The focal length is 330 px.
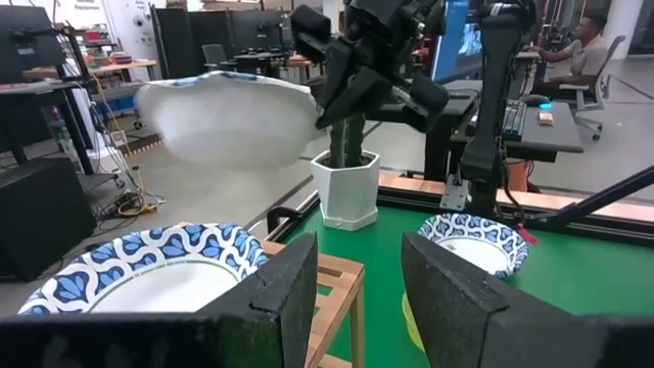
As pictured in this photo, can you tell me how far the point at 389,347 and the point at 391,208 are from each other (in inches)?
15.27

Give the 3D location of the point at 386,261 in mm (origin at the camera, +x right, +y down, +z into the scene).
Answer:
(105, 136, 614)

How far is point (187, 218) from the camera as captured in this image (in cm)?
259.7

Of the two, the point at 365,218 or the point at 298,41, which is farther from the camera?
the point at 365,218

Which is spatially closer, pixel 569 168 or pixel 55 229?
pixel 55 229

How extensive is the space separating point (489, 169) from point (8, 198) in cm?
244.6

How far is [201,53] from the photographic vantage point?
18.091 ft

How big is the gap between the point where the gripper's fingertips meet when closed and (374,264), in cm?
51.7

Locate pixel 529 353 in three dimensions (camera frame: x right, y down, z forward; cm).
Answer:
(2.9, 2.4, 4.8)

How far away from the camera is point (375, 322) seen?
486 millimetres

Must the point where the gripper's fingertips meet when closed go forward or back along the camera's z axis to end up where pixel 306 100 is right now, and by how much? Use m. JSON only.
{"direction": "forward", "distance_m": 0.212}

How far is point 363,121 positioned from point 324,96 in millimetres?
334

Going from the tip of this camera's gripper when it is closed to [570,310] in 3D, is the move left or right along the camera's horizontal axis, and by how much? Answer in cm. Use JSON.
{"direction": "right", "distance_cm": 34.7}

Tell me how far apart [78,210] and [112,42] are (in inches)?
128.23

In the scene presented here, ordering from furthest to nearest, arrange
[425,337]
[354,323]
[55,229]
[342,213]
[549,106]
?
[55,229] > [549,106] > [342,213] > [354,323] > [425,337]

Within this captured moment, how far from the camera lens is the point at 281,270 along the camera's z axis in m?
0.076

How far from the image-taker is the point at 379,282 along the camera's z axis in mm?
561

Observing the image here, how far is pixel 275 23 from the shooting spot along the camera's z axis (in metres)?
4.890

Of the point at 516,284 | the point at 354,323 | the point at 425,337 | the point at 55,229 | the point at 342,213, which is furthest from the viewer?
the point at 55,229

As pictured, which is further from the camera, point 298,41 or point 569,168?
point 569,168

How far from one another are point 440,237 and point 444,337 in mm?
608

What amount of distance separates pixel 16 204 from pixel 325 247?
7.122ft

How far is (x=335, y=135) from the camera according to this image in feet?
2.226

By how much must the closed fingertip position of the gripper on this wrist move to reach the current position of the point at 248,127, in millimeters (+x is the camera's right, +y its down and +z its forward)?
(-85, -75, 198)

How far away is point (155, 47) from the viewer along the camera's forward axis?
5058 mm

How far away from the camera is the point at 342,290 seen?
12.07 inches

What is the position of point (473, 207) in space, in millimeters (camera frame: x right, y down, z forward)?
(311, 42, 716)
